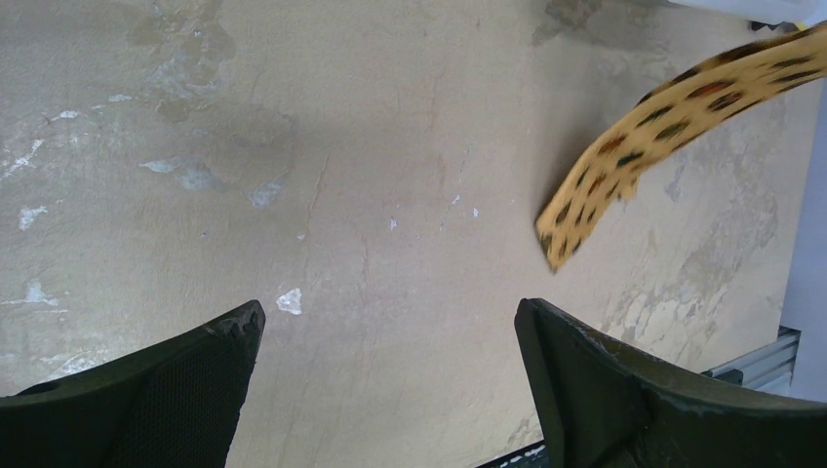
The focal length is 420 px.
The forward distance from the fingertips along the gripper's axis to the fabric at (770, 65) is 164 mm.
Relative to the jaws, the side-to-side position of the fabric is 220 mm to the right.
